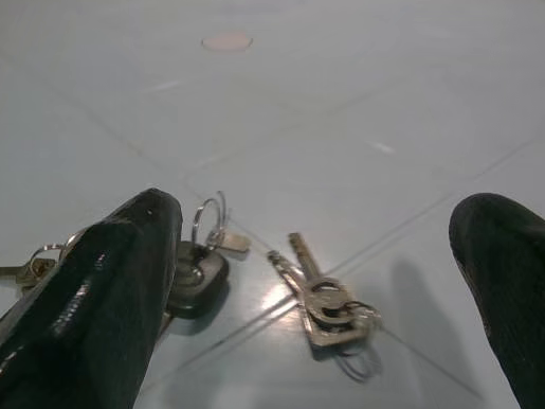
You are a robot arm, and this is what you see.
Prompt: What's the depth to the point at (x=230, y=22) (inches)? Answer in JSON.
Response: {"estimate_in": 18}

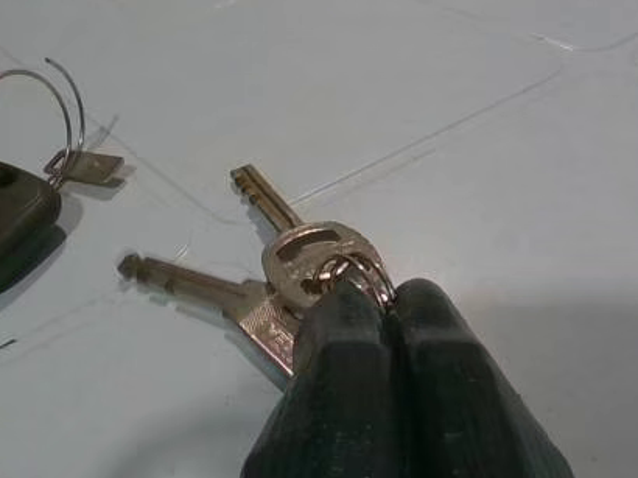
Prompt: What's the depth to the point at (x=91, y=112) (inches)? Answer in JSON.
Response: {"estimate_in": 7}

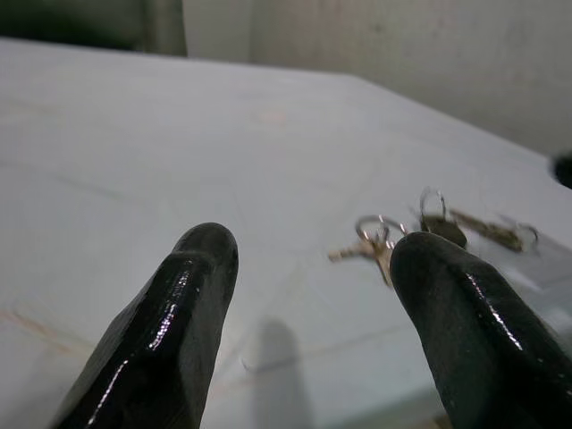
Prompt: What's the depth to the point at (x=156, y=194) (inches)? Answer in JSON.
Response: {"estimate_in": 11}

